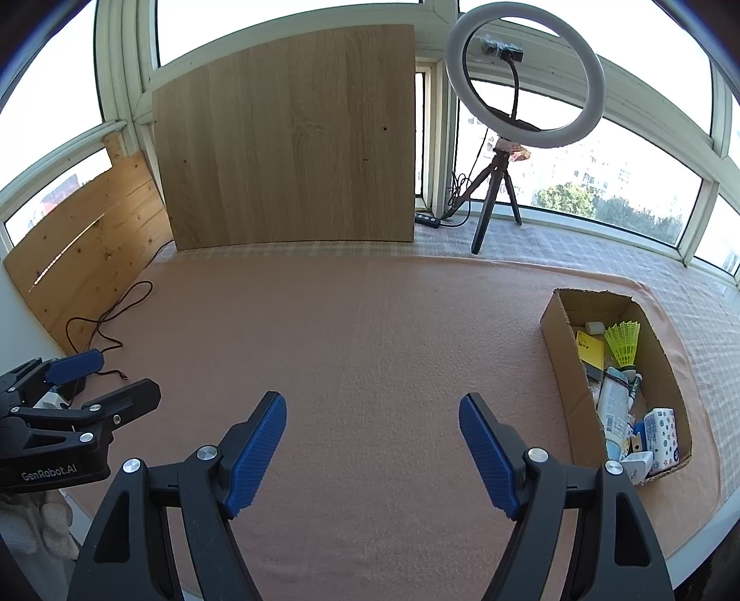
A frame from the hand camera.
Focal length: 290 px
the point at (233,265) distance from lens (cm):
50
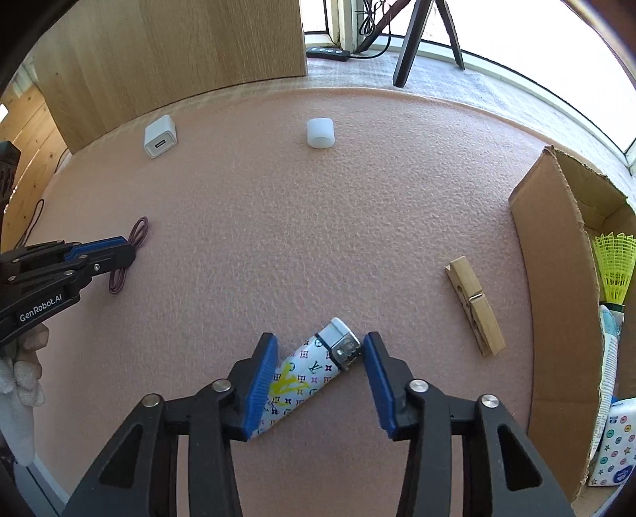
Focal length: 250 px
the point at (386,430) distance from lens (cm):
7
